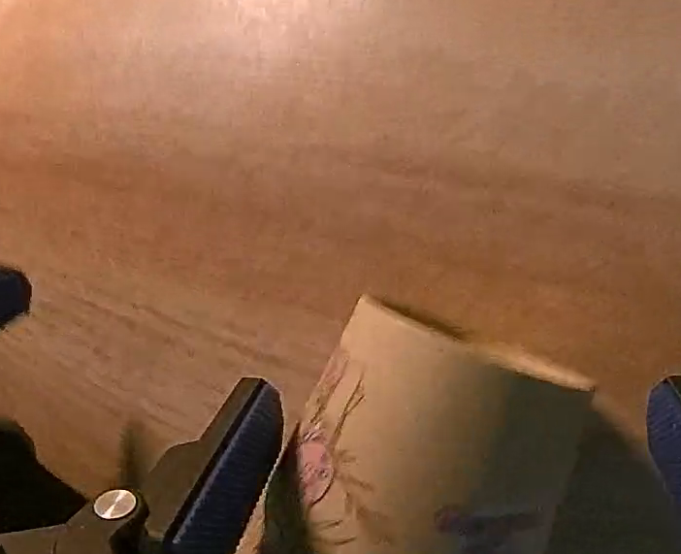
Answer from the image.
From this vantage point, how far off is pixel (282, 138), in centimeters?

17.7 cm.

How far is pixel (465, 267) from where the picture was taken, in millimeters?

150 mm.

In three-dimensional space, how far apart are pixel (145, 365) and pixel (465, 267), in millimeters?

122 mm.

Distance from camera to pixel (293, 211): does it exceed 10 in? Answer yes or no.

No.

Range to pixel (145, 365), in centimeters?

20.7 cm.

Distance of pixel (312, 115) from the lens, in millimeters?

172 mm.

